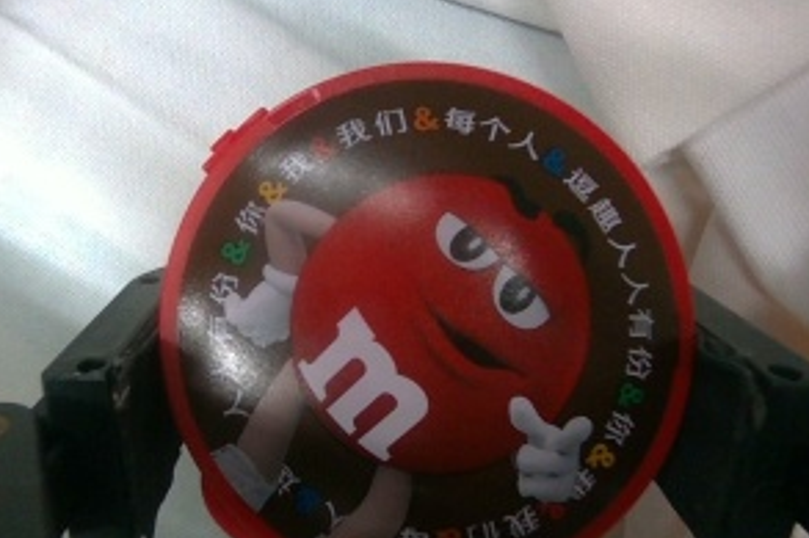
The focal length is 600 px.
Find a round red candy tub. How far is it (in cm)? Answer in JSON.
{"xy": [426, 324], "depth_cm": 7.7}
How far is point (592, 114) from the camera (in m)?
0.146
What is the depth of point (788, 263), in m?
0.107
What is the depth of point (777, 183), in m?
0.105
